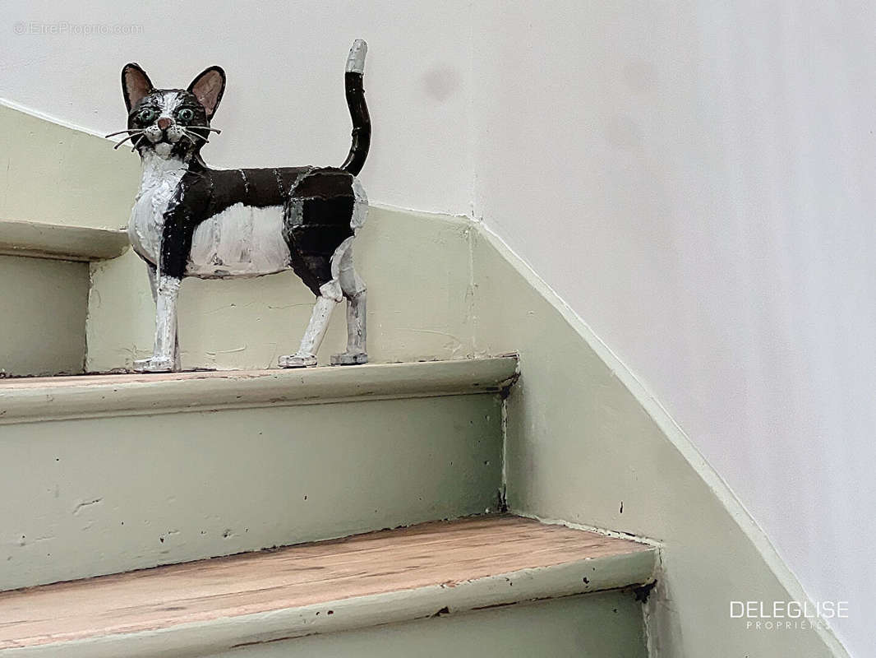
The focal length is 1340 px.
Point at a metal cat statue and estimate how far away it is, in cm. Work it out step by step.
Location: (242, 213)
Edge pixels: (123, 92), (366, 350)
Apparent span = √((366 − 123)² + (350 − 92)²) = 354 px
True span ≈ 37.0 cm
Depth = focal length × true span ÷ apparent span = 1340 × 37.0 ÷ 354 = 140.1 cm
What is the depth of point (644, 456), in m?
1.271
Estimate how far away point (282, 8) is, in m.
1.647
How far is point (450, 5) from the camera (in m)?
1.709
